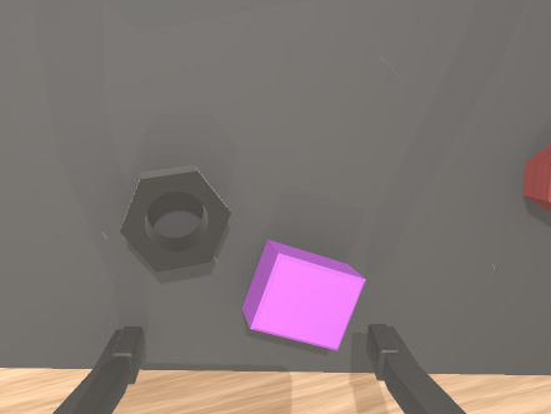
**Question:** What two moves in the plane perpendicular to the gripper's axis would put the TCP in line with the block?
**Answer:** 1.7 cm right, 1.9 cm up

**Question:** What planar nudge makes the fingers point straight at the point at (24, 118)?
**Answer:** 7.7 cm left, 8.1 cm up

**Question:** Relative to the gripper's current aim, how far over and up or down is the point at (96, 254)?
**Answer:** 5.8 cm left, 3.2 cm up

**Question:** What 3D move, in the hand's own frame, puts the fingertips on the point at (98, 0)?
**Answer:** 5.2 cm left, 11.8 cm up, 2.2 cm forward

